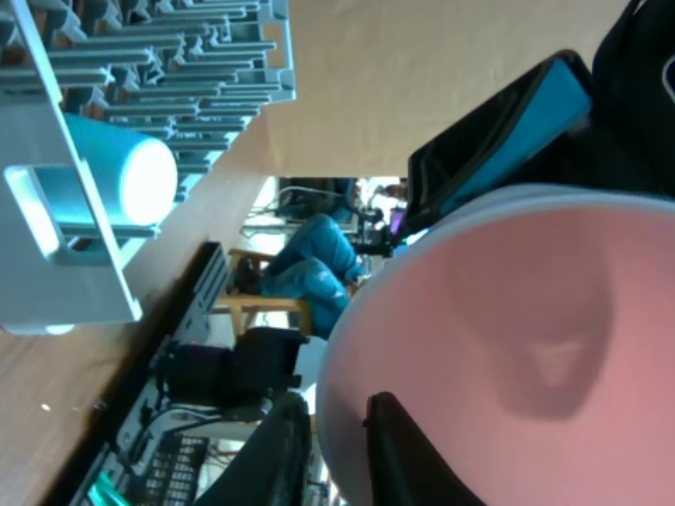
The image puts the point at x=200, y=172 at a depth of 41.3 centimeters.
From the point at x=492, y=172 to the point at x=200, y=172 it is 32.7 centimeters.
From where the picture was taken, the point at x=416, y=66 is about 79.3 centimeters away.
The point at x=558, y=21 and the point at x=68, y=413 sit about 84.0 centimeters from each other.
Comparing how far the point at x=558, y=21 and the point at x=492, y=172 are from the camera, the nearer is the point at x=492, y=172.
